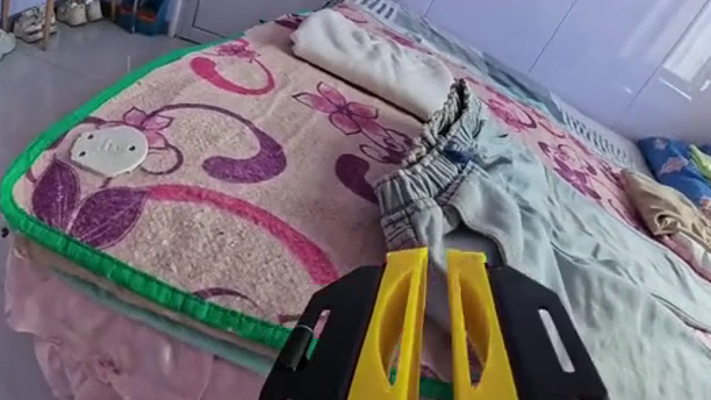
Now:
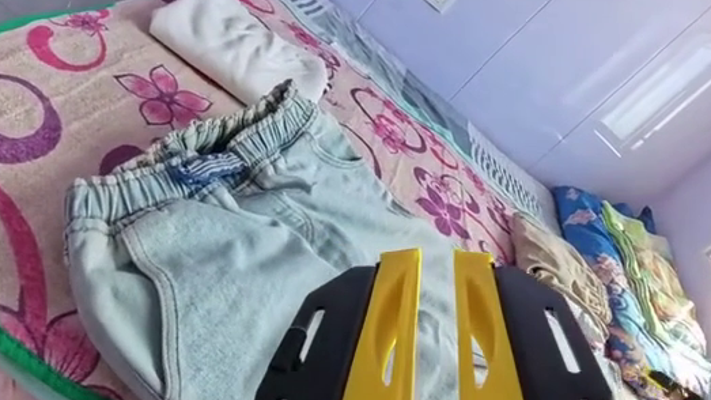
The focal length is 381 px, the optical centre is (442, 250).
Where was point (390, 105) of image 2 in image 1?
[491, 89]
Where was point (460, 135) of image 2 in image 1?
[550, 106]
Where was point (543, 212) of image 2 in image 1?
[636, 166]
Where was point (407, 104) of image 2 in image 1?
[500, 85]
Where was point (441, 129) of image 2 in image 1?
[536, 104]
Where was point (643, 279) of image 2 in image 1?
out of view
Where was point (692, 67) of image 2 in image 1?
out of view
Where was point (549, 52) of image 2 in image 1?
[611, 11]
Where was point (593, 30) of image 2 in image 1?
out of view
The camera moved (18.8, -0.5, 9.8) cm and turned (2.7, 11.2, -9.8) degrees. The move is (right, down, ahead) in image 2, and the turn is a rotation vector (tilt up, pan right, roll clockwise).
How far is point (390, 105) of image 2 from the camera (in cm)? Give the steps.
Match in image 1: (491, 89)
Lens distortion: too large to triangulate
Depth ≈ 124.9 cm
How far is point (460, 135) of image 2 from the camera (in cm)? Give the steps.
Match in image 1: (550, 106)
Lens distortion: too large to triangulate
Depth ≈ 167.6 cm
